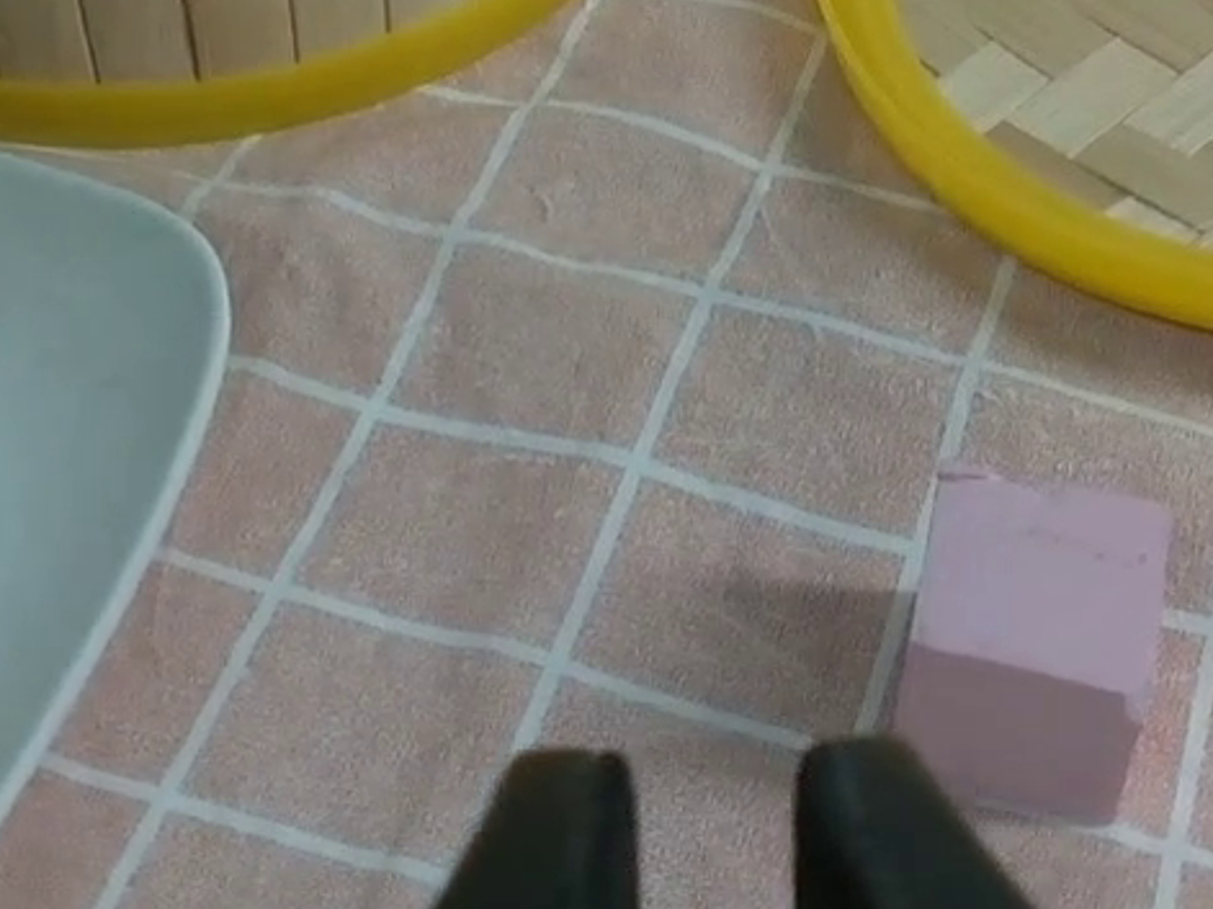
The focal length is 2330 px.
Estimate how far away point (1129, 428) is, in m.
0.394
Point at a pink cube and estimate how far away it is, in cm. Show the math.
Location: (1028, 678)
Opposite edges: (1001, 806), (1063, 490)
Apparent size = sqrt((1063 - 1001)^2 + (806 - 490)^2) = 322 px
True size: about 4.8 cm
Depth = focal length * true size / apparent size = 2330 * 4.8 / 322 = 34.7 cm
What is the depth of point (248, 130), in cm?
44.1
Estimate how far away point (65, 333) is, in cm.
40.0
